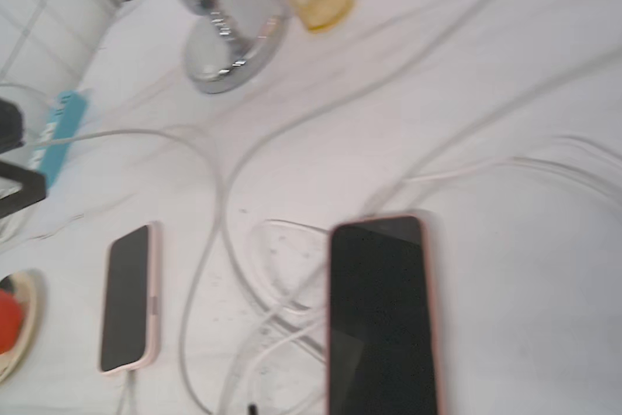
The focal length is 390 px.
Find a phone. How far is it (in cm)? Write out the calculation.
Pixel: (382, 349)
Endpoints: (328, 333), (434, 333)
Apparent span = 434 - 328 = 106 px
Actual span ≈ 7.2 cm
Depth = focal length * actual span / apparent span = 390 * 7.2 / 106 = 26.5 cm
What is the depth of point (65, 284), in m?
0.52
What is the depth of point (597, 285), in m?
0.23
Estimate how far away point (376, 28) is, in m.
0.40
